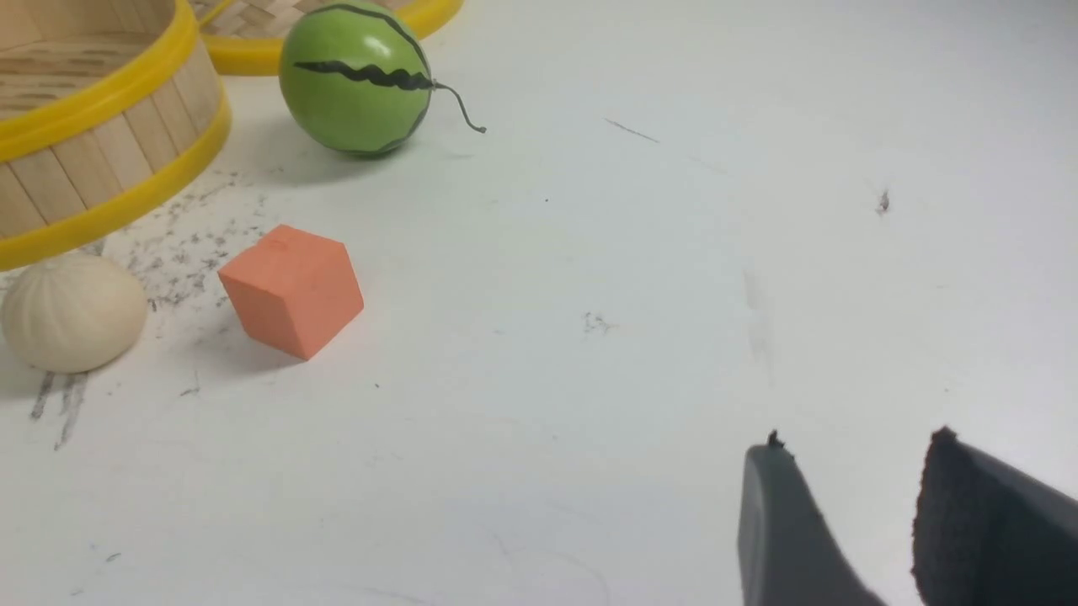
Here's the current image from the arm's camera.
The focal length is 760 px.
The orange cube measures 0.055 meters across.
